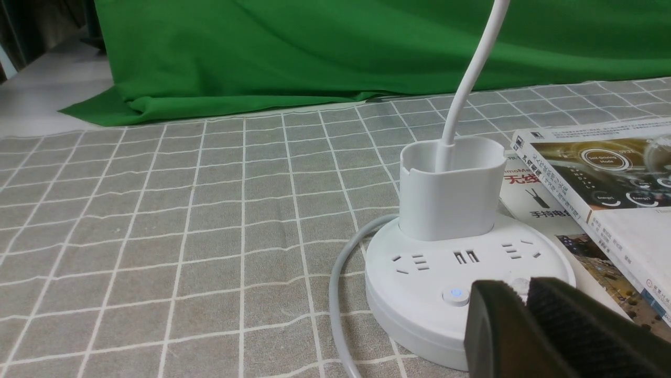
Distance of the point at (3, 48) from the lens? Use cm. 110.2 centimetres
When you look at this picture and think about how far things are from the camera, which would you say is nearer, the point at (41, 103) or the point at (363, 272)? the point at (363, 272)
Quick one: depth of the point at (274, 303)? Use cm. 35.4 centimetres
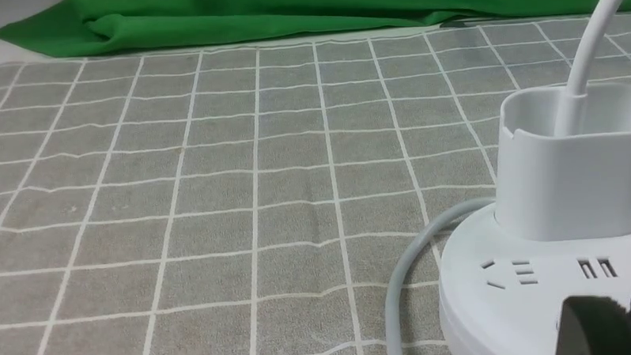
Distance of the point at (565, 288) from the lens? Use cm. 30.8 centimetres
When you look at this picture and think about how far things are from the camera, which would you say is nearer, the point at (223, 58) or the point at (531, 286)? the point at (531, 286)
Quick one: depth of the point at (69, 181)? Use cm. 49.2 centimetres
